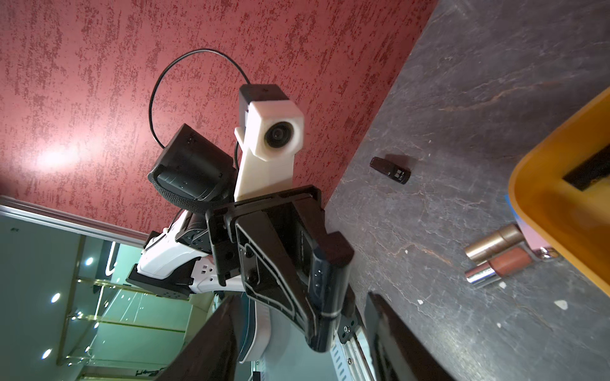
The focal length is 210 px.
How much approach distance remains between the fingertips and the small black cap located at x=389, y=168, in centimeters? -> 35.5
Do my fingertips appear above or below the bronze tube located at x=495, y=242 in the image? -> below
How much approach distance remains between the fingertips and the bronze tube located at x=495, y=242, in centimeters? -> 15.3
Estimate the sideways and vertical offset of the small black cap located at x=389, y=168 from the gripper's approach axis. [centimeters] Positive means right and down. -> [18.3, 8.1]
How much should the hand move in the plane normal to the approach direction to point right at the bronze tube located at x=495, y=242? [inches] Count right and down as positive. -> [9.7, 3.7]
